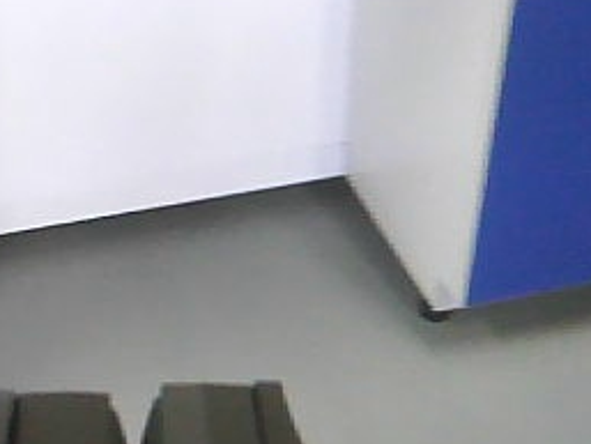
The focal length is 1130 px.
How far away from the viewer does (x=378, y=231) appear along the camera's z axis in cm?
153.7

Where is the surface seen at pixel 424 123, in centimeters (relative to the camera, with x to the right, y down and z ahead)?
(14.2, -11.1, 130.0)

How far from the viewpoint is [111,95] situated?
138.2cm

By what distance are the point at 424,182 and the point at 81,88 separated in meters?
0.424

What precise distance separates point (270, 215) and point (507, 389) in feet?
1.322

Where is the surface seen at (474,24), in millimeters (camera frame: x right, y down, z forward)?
(174, -195, 1142)

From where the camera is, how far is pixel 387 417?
50.88 inches

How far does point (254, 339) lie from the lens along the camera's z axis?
137.7cm

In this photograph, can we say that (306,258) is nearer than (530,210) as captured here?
No

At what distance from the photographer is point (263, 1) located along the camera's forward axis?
4.508ft

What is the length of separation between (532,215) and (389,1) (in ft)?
0.942

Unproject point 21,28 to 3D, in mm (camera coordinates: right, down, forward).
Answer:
(-316, -225, 1283)

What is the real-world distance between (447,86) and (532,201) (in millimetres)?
153

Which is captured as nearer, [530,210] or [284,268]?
[530,210]

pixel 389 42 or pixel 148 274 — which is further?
pixel 148 274

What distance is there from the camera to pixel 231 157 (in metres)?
1.505

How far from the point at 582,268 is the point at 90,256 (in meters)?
0.605

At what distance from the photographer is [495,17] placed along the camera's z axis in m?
1.099

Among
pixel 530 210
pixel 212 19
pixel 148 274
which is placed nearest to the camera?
pixel 530 210

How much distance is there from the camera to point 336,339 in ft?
4.538

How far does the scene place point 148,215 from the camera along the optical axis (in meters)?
1.553

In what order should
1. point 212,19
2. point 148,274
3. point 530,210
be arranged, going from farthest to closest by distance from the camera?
point 148,274, point 212,19, point 530,210

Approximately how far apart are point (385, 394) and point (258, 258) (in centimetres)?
26.9
